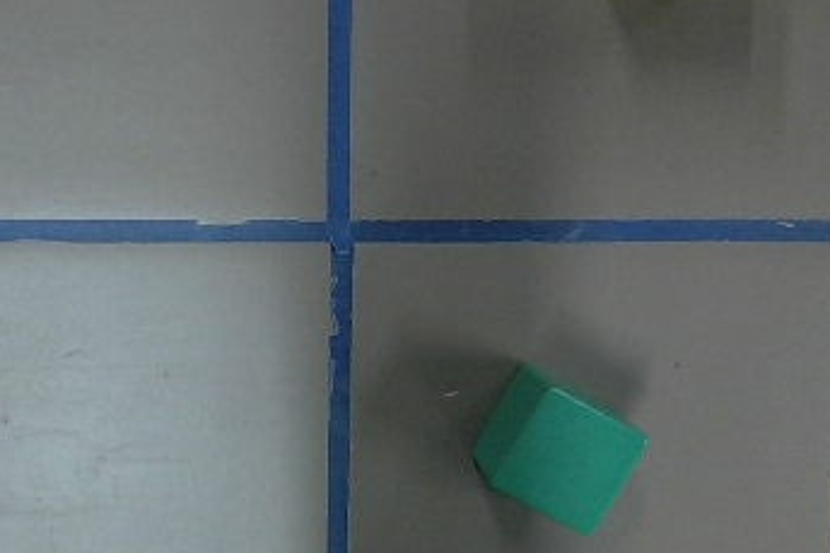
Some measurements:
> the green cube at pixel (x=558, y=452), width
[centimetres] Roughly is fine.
Just about 6 cm.
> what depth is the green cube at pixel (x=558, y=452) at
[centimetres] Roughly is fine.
46 cm, roughly.
